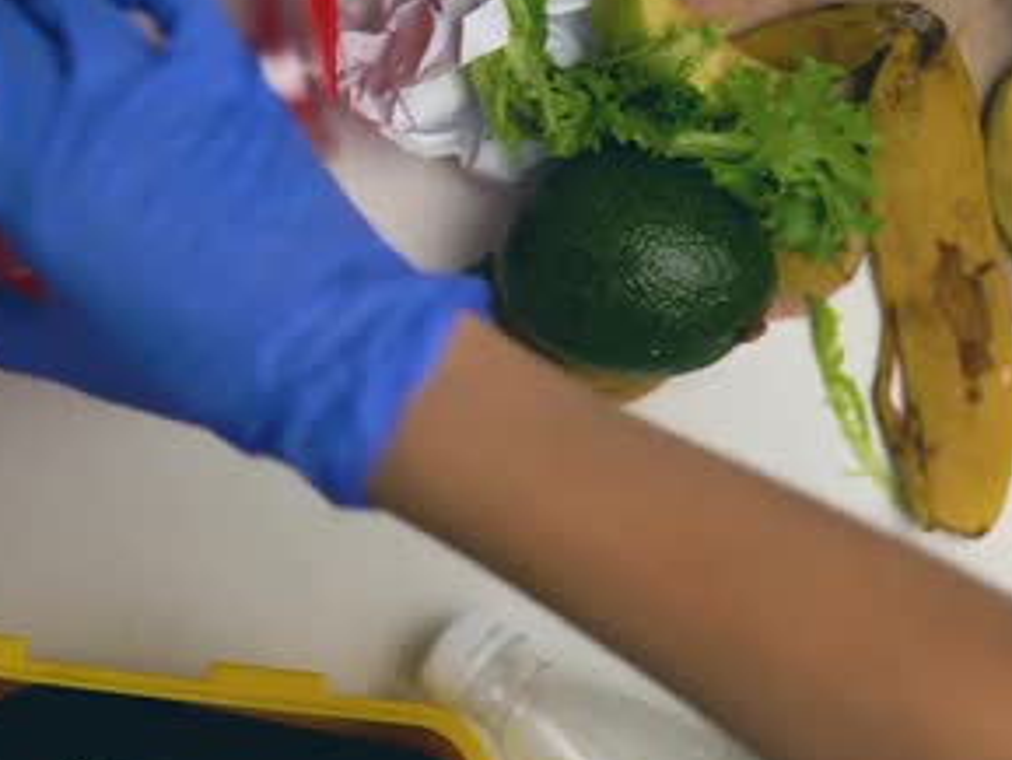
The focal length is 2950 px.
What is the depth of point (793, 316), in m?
1.022
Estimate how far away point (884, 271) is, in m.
1.018
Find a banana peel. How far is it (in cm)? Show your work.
Position in the image: (943, 288)
Edges: (915, 8), (964, 534)
Apparent size = √((964 - 915)² + (534 - 8)²) = 528 px
True size ≈ 18.2 cm
Depth = focal length × true size / apparent size = 2950 × 18.2 / 528 = 101.7 cm
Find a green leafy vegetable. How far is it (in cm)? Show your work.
Position in the image: (845, 394)
Edges: (814, 299), (887, 495)
Apparent size = √((887 - 814)² + (495 - 299)²) = 209 px
True size ≈ 7.2 cm
Depth = focal length × true size / apparent size = 2950 × 7.2 / 209 = 101.6 cm
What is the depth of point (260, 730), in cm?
95.8
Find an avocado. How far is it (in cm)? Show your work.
Position in the image: (635, 267)
Edges: (498, 260), (775, 274)
Apparent size = √((775 - 498)² + (274 - 260)²) = 277 px
True size ≈ 9.0 cm
Depth = focal length × true size / apparent size = 2950 × 9.0 / 277 = 95.8 cm
